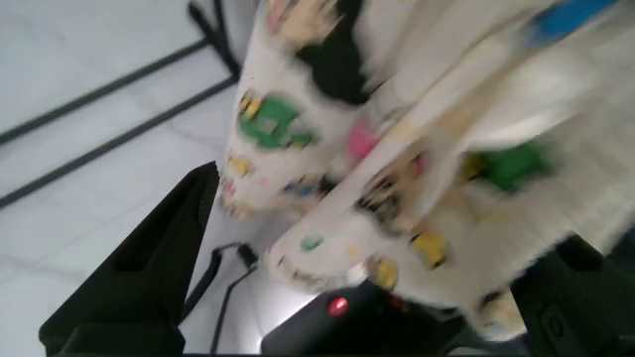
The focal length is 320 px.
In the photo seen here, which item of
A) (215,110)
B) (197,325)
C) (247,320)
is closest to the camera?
(247,320)

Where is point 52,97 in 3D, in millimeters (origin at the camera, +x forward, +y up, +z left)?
(787, 207, 654)

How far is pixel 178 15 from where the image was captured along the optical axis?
0.91 m

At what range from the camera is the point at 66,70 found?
32.04 inches

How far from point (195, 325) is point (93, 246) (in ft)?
0.95

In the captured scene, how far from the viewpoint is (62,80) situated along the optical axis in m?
0.80

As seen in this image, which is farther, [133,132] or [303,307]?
[133,132]

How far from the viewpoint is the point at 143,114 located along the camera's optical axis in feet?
2.65

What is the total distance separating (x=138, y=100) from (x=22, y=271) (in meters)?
0.45

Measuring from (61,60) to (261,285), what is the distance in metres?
0.82

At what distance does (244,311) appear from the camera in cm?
46.0

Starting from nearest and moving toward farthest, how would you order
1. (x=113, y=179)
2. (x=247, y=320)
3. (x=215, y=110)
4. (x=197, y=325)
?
(x=247, y=320) < (x=197, y=325) < (x=113, y=179) < (x=215, y=110)

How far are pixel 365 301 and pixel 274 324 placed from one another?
14.1 cm

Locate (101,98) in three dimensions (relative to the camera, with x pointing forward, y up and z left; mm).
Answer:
(801, 207, 539)

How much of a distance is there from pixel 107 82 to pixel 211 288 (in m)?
0.60

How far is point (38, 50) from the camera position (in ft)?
2.69

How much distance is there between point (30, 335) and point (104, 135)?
17.58 inches

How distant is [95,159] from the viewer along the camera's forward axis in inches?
29.76

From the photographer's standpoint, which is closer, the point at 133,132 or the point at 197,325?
the point at 197,325

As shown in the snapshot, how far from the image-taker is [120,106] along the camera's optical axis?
0.80m

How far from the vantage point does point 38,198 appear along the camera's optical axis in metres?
0.71

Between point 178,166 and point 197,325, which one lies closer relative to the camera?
point 197,325

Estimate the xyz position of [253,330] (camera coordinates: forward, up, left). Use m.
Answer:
(0.453, -0.213, 0.087)
